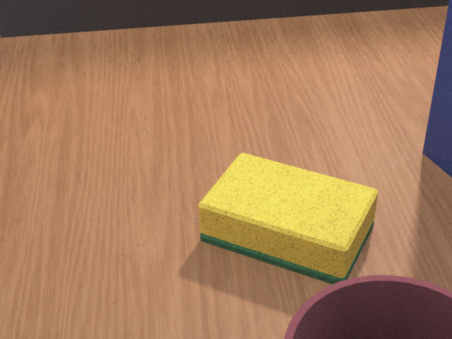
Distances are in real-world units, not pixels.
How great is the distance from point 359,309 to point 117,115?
333 millimetres

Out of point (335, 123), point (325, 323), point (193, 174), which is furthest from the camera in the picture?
point (335, 123)

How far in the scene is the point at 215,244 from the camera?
442 millimetres

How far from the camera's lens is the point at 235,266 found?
0.430 m

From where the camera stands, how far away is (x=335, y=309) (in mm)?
275

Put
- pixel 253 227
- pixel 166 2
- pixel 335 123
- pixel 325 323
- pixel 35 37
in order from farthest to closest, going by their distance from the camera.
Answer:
pixel 166 2 > pixel 35 37 > pixel 335 123 > pixel 253 227 > pixel 325 323

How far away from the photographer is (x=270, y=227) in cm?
41.3

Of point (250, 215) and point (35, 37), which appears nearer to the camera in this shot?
point (250, 215)

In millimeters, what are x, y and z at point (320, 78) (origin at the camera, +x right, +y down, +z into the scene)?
(80, -77, 608)

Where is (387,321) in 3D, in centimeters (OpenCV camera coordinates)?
(6.4, 6.0, 28.4)

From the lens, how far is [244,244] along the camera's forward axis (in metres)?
0.430

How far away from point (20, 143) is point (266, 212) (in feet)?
0.715

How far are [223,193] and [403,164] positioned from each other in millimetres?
147

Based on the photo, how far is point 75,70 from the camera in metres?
0.627

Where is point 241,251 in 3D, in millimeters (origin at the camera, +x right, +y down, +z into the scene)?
(9, 49, 435)

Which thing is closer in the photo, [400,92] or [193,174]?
[193,174]

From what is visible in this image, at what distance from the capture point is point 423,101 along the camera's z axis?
57.5 cm

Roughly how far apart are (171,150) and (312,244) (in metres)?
0.161

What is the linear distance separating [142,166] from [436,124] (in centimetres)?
20.7

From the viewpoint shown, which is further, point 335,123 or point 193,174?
point 335,123

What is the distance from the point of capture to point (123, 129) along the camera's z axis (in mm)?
551

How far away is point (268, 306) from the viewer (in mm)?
404

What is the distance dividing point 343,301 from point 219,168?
9.60 inches
